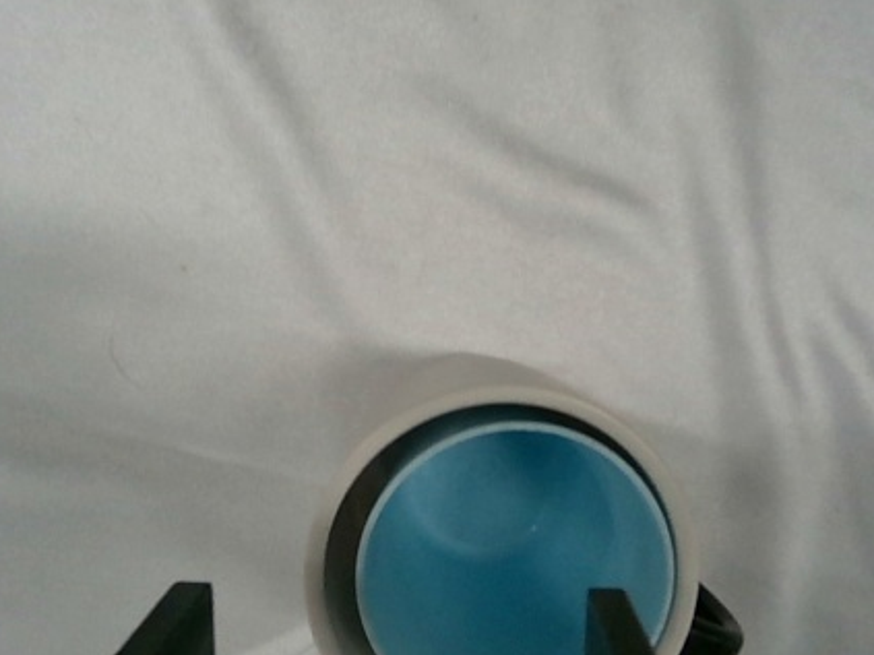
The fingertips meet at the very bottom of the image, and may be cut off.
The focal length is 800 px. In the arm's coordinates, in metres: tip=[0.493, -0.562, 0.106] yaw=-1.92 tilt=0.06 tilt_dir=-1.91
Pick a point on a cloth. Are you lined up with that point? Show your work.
Cloth: pixel (184, 135)
Going straight down, the gripper lands at: (400, 531)
Offset right in the picture ≈ -0.067 m
Offset up in the picture ≈ 0.119 m
Picture right, in the arm's axes = (cos(yaw), sin(yaw)) = (cos(-1.92), sin(-1.92)) = (-0.342, -0.940)
Picture up, in the arm's axes = (-sin(yaw), cos(yaw)) = (0.940, -0.342)
Move = offset right · picture right + offset up · picture up = -0.067 · (-0.342, -0.940) + 0.119 · (0.940, -0.342) = (0.135, 0.022) m
New position = tip + move = (0.493, -0.562) + (0.135, 0.022) = (0.628, -0.540) m
Length of the move = √(0.135² + 0.022²) = 0.137 m
Lined up (within 0.02 m)? 0.137 ≥ 0.02, so no
